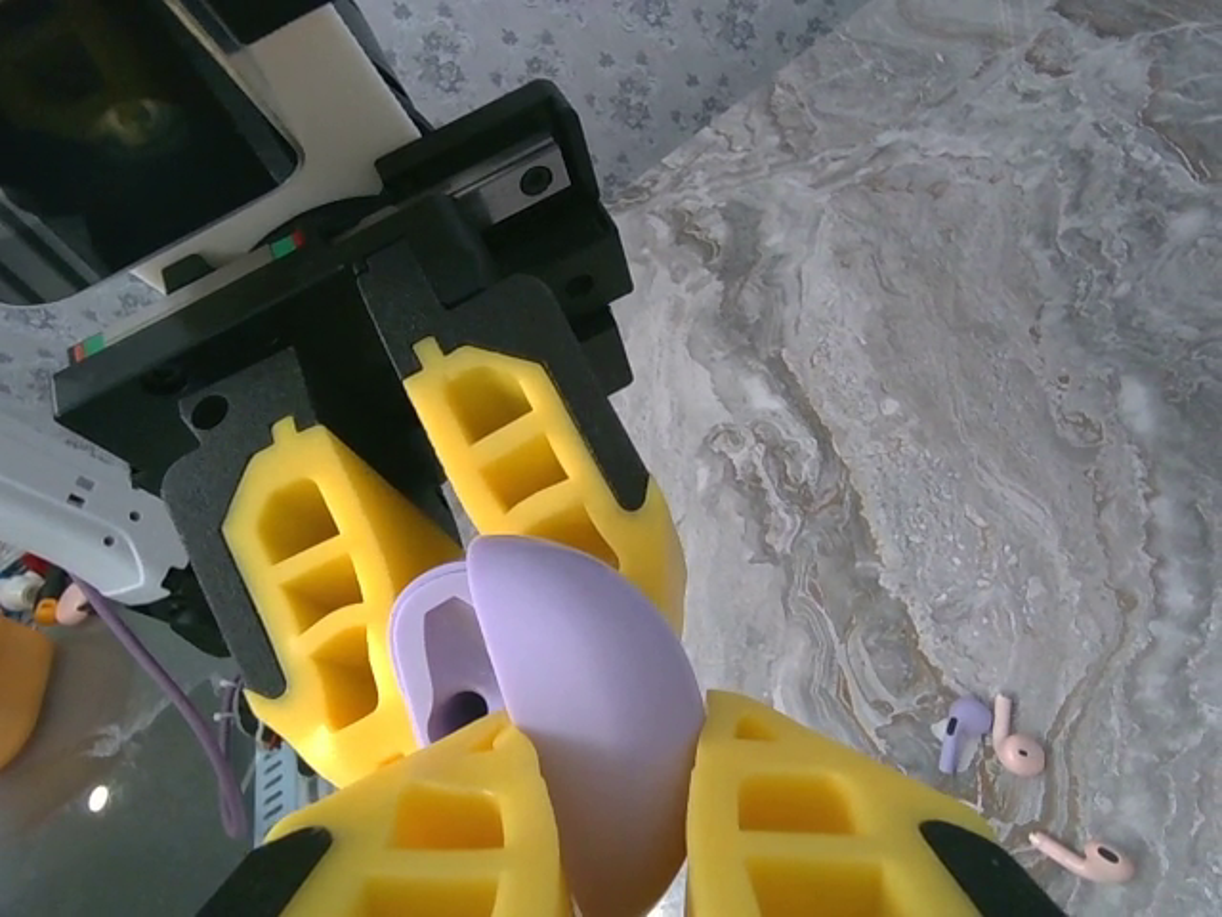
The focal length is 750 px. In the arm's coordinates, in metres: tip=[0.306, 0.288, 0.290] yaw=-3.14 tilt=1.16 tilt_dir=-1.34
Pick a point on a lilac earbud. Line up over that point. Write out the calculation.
Lilac earbud: pixel (961, 728)
Where the gripper would land: (621, 741)
Offset right in the picture ~ 0.024 m
Offset up in the picture ~ 0.071 m
Picture right, in the arm's axes = (cos(yaw), sin(yaw)) = (cos(-3.14), sin(-3.14)) = (-1.000, -0.002)
Picture up, in the arm's axes = (-sin(yaw), cos(yaw)) = (0.002, -1.000)
Move = offset right * picture right + offset up * picture up = 0.024 * (-1.000, -0.002) + 0.071 * (0.002, -1.000) = (-0.024, -0.071) m
Goal = tip + move = (0.306, 0.288) + (-0.024, -0.071) = (0.282, 0.217) m
Length of the move = sqrt((-0.024)**2 + (-0.071)**2) = 0.075 m
Lined up to begin with (within 0.02 m)? 0.075 >= 0.02, so no
